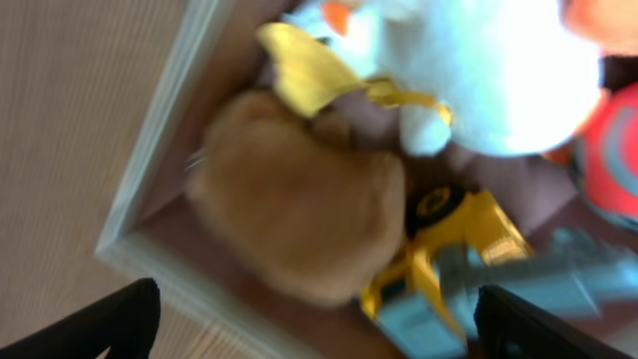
### Width across the brown plush located at <297, 197>, please. Give it in metres.
0.103

### How far back from the lens is the brown plush located at <297, 197>, in metres?
0.132

